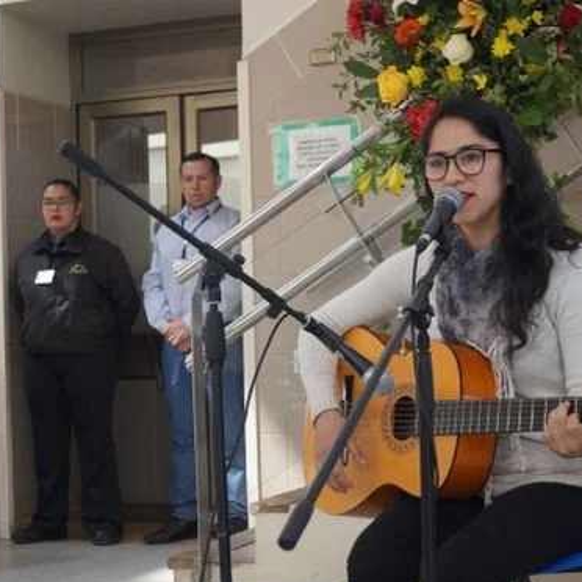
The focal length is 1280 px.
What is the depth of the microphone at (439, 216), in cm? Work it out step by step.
Edge pixels: (447, 188), (421, 253)
Actual size parallel to the image plane ≈ 11.1 cm
Size in the image = √((447 - 421)² + (253 - 188)²) = 70 px
Distance = focal length · actual size / size in the image = 1280 · 11.1 / 70 = 203.0 cm
